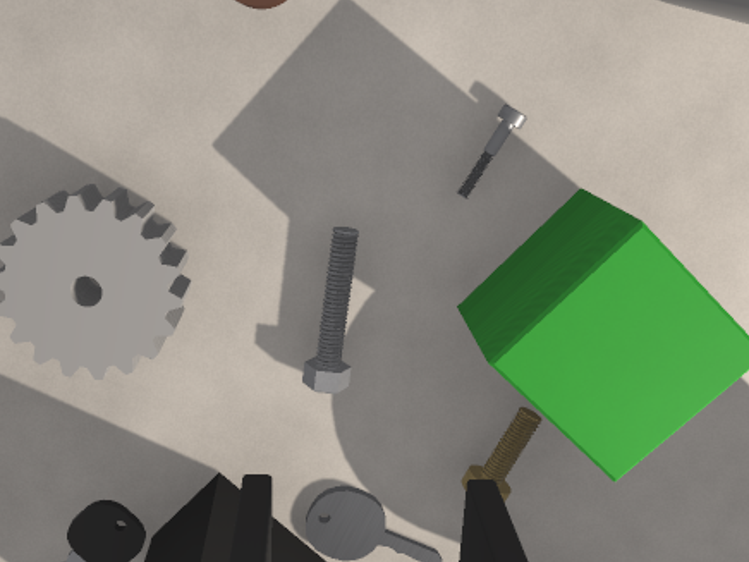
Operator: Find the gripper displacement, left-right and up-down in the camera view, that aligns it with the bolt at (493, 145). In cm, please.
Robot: Go 4.2 cm right and 4.5 cm up.
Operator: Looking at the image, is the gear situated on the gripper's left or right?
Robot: My answer: left.
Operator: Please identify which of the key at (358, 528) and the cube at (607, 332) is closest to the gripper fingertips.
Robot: The cube is nearest.
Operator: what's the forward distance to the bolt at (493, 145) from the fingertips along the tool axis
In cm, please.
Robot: 12.6 cm.
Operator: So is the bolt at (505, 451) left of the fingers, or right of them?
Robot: I'd say right.
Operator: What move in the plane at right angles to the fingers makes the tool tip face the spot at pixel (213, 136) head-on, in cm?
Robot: 3.7 cm left and 4.7 cm up to line up with the spot at pixel (213, 136).
